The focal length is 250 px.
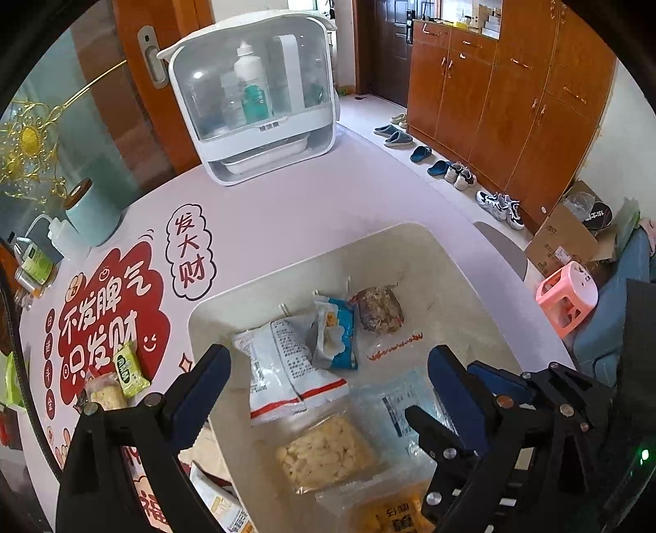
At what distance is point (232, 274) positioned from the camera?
0.323m

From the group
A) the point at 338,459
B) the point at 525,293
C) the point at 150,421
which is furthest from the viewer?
the point at 525,293

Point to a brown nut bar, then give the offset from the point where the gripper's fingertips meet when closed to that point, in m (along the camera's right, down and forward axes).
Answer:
(379, 314), offset (0.054, 0.001, 0.116)

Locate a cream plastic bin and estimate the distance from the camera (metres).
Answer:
[448, 265], 0.213 metres

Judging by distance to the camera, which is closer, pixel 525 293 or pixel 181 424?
pixel 181 424

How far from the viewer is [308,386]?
20.1cm

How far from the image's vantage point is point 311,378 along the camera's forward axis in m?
0.201

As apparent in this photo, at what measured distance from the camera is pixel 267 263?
0.328 m

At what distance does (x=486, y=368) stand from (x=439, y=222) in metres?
0.255

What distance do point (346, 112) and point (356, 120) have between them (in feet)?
0.722

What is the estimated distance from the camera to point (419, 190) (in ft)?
1.256

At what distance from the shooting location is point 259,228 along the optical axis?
1.185ft

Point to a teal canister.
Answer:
(92, 213)

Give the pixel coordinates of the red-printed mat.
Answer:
(103, 308)

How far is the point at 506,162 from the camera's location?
1156 mm

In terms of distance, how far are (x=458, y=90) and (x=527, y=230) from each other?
3.353 ft

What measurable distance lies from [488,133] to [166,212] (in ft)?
5.662

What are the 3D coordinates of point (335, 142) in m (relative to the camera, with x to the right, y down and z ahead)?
(0.020, -0.282, 0.475)

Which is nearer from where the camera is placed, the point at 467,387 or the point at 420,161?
the point at 467,387

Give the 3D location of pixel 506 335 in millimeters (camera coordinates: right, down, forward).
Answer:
(222, 72, 248)

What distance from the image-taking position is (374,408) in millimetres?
205

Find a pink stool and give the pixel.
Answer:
(568, 299)

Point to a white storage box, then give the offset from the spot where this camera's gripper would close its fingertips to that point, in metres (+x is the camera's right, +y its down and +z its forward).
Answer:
[254, 99], offset (-0.117, -0.327, 0.195)
